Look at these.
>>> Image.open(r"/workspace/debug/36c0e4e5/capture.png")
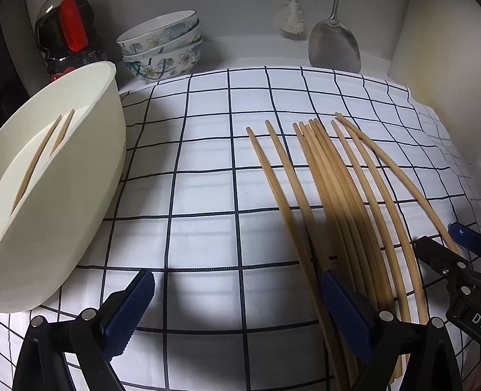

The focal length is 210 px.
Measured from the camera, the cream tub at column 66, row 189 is 8.4 centimetres away.
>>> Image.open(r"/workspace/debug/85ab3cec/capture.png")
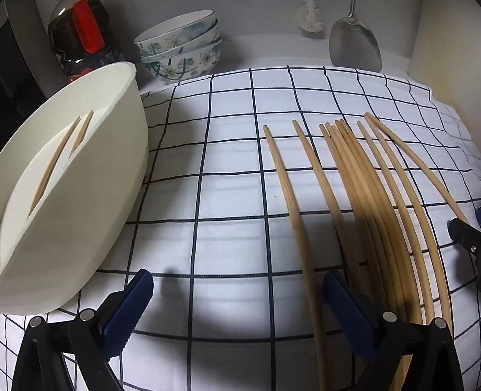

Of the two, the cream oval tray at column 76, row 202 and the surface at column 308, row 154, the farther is the surface at column 308, row 154.
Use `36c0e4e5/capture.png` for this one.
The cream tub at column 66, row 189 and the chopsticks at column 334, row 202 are 17.3 centimetres apart.
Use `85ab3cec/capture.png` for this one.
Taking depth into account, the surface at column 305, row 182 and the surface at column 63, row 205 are 15.4 centimetres apart.
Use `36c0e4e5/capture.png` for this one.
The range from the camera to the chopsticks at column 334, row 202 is 14.4 centimetres.
